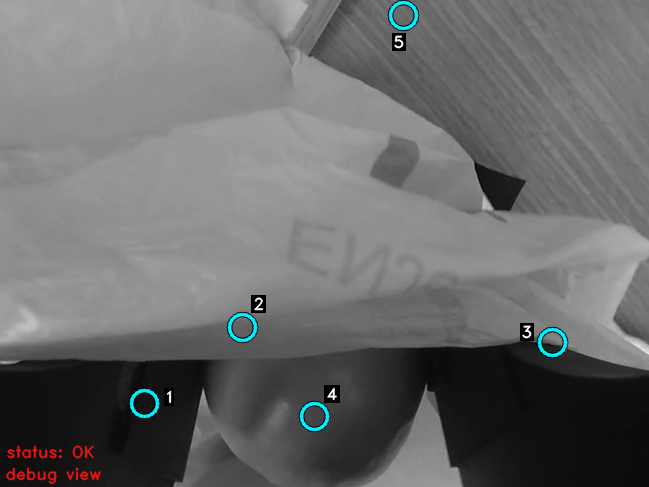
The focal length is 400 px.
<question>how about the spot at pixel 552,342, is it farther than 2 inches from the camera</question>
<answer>Yes.</answer>
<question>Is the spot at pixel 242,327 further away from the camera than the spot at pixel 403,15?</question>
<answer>No.</answer>
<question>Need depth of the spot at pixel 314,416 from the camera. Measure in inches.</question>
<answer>4.3 inches.</answer>
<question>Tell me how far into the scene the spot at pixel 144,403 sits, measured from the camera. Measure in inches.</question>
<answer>3.5 inches.</answer>
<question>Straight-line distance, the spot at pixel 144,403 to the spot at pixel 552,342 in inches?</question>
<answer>3.7 inches.</answer>
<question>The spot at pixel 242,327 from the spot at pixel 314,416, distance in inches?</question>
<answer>1.7 inches.</answer>
